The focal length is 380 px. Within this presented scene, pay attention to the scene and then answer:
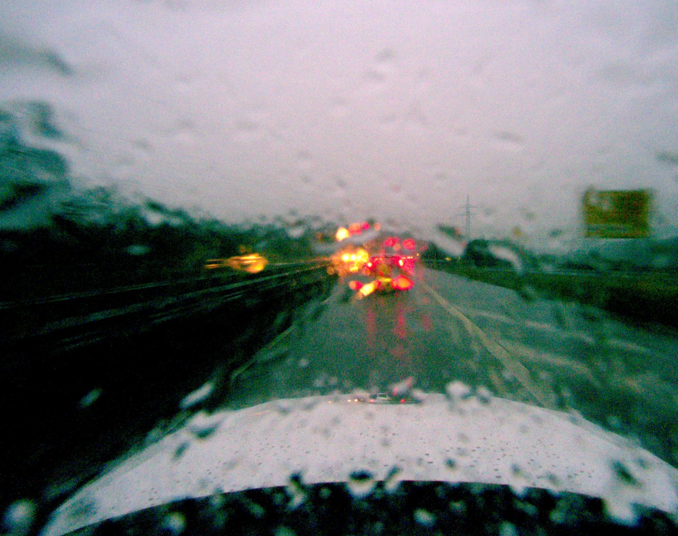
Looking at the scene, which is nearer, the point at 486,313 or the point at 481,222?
the point at 486,313

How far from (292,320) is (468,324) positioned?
387 centimetres

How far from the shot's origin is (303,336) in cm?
704

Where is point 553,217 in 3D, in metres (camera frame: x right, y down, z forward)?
(8.22, -1.89, 13.75)

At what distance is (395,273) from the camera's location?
506 inches

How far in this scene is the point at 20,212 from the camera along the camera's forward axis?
25.5 meters

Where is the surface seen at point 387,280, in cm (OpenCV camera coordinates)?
(170, 42, 1297)

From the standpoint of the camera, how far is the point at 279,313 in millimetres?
9209

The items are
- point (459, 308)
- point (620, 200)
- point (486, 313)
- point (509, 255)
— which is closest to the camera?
point (486, 313)

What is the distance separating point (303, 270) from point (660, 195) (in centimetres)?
1334

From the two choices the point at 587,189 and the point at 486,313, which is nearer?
the point at 486,313

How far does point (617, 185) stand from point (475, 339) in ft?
35.8

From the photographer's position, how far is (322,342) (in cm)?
668

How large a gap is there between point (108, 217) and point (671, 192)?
28.8m

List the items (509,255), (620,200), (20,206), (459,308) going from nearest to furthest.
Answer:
(459,308), (620,200), (509,255), (20,206)

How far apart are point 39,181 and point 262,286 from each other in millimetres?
28050

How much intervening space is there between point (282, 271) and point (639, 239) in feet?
41.7

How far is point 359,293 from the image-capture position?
12.9 metres

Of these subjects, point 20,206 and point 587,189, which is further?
point 20,206

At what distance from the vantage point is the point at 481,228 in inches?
668

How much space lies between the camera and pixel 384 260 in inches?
511

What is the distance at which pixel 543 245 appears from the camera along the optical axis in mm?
16065

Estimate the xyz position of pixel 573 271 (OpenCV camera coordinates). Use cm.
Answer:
(886, 16, 1359)
